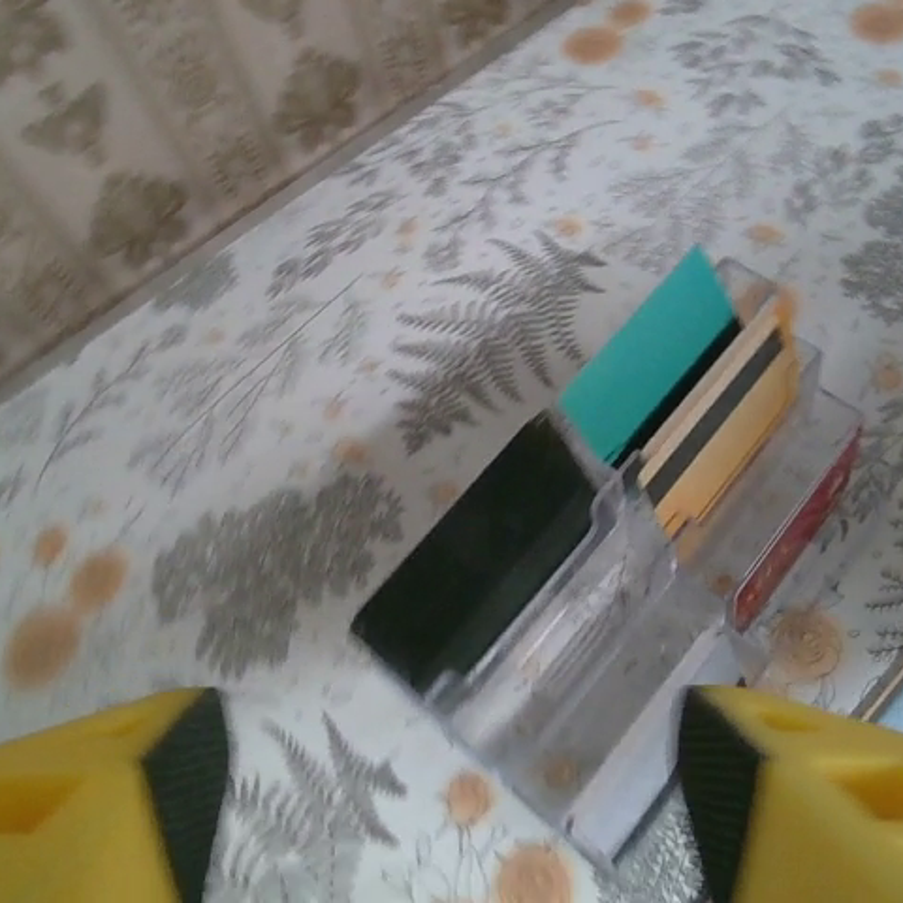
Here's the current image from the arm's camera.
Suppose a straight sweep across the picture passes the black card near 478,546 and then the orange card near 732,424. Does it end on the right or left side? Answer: right
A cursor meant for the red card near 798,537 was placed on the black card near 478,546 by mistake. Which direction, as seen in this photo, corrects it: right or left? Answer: right
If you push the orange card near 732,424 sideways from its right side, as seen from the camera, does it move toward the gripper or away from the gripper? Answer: toward the gripper
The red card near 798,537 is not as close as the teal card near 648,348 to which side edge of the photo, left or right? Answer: left
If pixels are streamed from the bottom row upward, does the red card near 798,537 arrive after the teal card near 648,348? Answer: no
